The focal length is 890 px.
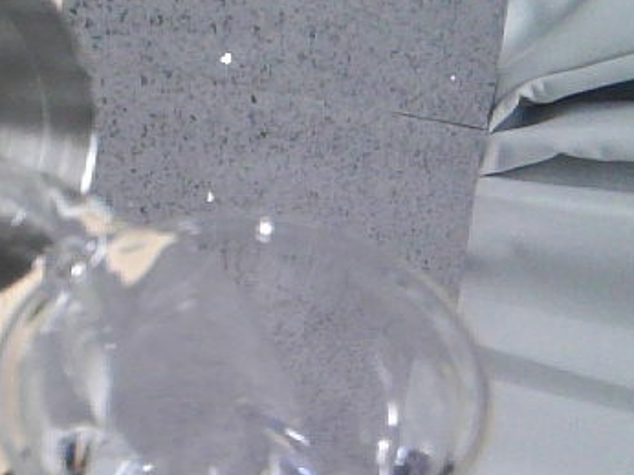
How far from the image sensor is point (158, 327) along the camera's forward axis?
93mm

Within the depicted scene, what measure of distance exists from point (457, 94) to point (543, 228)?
0.091m

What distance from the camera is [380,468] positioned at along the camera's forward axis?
0.107 meters

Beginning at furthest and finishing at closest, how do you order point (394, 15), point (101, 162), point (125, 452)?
1. point (394, 15)
2. point (101, 162)
3. point (125, 452)

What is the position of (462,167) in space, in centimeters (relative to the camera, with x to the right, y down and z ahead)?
(8.5, -4.1, 54.2)

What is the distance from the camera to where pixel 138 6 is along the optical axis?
1.103 feet

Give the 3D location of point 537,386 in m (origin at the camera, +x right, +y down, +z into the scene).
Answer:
(0.137, 0.093, 0.571)

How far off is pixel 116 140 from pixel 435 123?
0.225m

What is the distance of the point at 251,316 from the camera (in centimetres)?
10.5

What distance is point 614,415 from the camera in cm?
54.6

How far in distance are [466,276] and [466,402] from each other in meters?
0.272

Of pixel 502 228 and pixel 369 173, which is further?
pixel 502 228

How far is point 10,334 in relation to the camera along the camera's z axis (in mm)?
89

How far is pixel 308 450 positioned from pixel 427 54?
41.3 centimetres

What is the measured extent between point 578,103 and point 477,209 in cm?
8.3

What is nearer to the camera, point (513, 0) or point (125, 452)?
point (125, 452)

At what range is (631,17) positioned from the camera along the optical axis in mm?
498

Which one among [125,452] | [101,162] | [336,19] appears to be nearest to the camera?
[125,452]

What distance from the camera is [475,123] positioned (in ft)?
1.786

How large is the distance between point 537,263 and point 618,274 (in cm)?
4.7

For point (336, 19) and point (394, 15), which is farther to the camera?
point (394, 15)

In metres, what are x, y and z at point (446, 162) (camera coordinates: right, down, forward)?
(0.074, -0.043, 0.528)

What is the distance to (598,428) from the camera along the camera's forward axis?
0.550 meters
